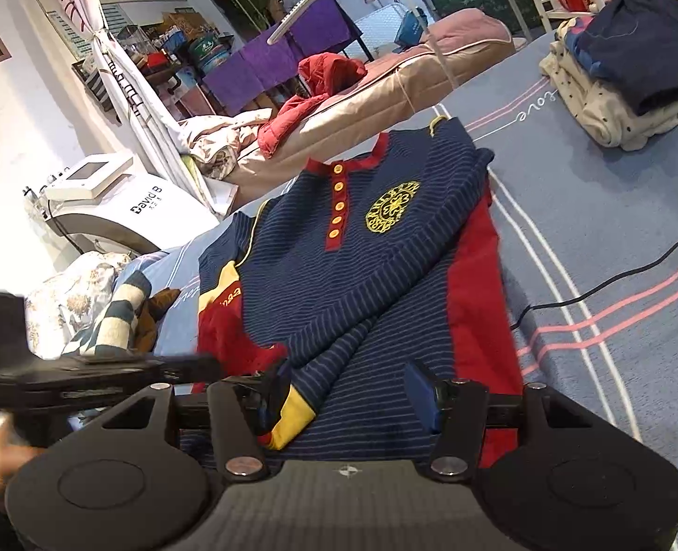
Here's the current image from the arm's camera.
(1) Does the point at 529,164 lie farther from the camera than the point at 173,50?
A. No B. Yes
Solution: A. No
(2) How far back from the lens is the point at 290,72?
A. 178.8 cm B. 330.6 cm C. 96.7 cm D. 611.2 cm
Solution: A. 178.8 cm
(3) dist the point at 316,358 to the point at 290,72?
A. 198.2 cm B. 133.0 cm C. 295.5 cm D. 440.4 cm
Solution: A. 198.2 cm
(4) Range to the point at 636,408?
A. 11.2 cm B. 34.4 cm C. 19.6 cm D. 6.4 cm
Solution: A. 11.2 cm
